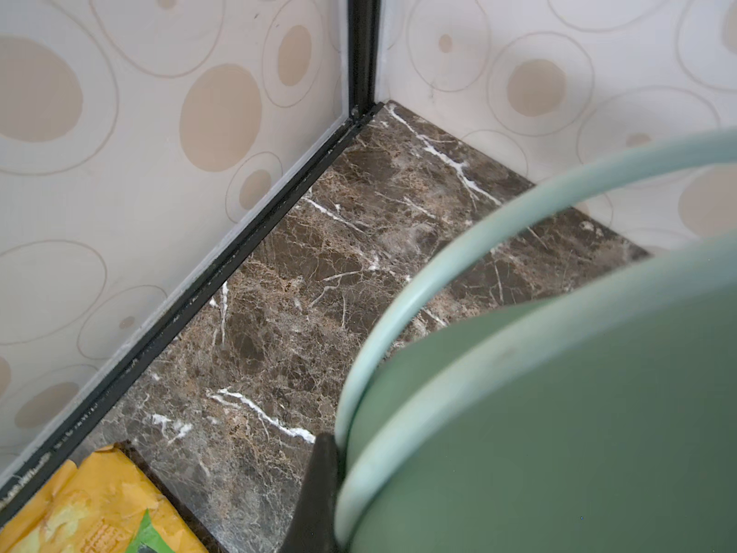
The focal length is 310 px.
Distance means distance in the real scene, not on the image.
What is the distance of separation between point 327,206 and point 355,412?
0.34m

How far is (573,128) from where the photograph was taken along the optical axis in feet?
1.17

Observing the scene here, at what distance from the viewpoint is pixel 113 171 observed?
244 millimetres

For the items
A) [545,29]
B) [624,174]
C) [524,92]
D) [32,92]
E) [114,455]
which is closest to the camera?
[624,174]

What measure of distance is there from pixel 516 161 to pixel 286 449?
0.42m

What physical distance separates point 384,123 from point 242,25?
8.69 inches

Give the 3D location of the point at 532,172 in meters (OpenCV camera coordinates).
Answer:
(0.209, -0.126, 0.421)

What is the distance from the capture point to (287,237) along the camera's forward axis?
1.245 ft

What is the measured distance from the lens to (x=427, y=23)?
1.186ft

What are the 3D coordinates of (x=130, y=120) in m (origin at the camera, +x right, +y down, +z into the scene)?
(-0.193, -0.118, 0.234)

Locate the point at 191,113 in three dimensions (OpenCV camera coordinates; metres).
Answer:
(-0.167, -0.143, 0.276)

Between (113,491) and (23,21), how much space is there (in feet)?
1.13

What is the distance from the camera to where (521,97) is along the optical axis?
0.36 metres

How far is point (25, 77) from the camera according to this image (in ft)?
0.56

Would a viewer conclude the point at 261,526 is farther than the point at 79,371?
No

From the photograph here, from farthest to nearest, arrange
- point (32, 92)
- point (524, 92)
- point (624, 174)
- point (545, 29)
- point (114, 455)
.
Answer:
point (524, 92) → point (545, 29) → point (114, 455) → point (32, 92) → point (624, 174)

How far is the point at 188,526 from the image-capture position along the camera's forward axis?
0.27 meters

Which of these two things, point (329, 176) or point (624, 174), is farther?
point (329, 176)

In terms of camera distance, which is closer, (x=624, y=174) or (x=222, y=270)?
(x=624, y=174)

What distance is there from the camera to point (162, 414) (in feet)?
1.00

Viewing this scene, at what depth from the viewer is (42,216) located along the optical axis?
0.22m

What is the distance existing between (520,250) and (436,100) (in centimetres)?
21.6

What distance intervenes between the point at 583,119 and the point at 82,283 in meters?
0.53
